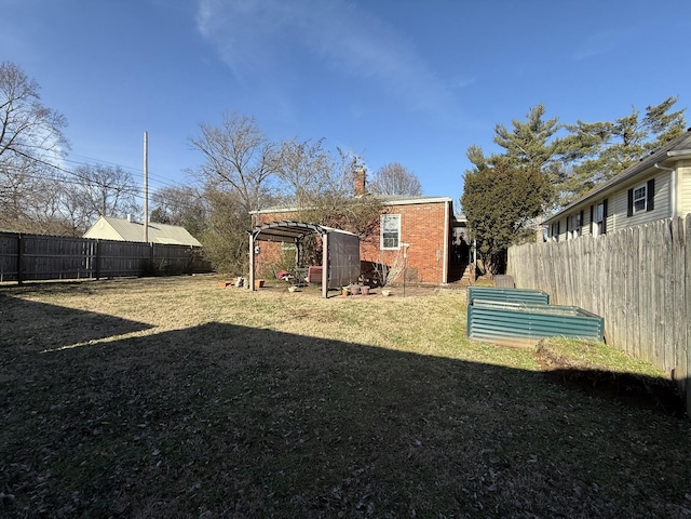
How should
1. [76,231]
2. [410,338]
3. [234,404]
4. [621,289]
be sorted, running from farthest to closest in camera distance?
[76,231], [410,338], [621,289], [234,404]

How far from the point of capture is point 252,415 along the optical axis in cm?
337

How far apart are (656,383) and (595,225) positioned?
1366 cm

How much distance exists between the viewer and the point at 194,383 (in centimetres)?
418

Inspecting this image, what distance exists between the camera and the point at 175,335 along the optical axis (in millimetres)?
6324

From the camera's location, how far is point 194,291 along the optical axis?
12.9 metres

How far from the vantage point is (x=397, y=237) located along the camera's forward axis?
16734 mm

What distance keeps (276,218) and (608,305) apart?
16.2 m

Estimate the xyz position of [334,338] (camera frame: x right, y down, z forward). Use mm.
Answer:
(-210, 1470, 6219)

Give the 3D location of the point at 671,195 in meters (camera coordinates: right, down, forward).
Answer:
(9.28, -1.83, 9.58)

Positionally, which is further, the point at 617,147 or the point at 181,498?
the point at 617,147

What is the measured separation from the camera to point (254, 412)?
11.3 feet

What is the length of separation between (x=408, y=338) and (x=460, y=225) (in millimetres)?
16232

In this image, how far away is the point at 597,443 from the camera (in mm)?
2883

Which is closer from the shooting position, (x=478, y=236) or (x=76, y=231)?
(x=478, y=236)

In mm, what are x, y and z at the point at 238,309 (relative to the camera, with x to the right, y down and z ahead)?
(-2912, 1361, 9102)

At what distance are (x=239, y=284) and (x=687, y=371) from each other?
13.4 meters

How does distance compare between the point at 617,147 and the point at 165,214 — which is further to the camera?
the point at 165,214

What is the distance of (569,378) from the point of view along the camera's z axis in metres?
4.26

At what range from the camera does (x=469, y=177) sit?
661 inches

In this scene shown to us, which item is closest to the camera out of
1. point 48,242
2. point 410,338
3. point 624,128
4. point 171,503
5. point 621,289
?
point 171,503

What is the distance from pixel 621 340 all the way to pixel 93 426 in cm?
656

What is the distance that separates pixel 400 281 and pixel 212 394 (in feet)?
42.9
